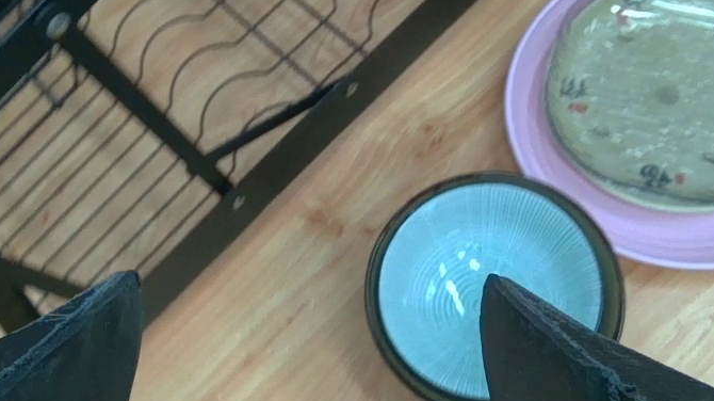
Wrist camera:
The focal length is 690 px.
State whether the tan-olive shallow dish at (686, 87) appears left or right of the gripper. Right.
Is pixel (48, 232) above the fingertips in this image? Yes.
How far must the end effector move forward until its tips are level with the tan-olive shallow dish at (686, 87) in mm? 244 millimeters.
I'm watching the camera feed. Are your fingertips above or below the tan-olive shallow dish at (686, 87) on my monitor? Below.
